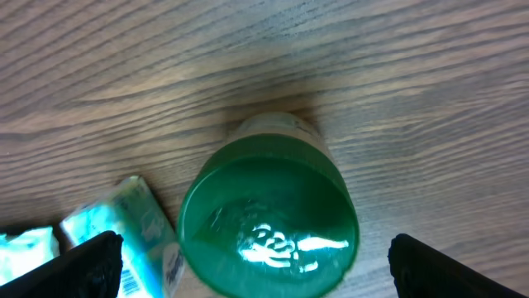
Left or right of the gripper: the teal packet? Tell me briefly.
Left, no doubt.
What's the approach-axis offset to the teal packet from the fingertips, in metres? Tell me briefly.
0.051 m in the pointing direction.
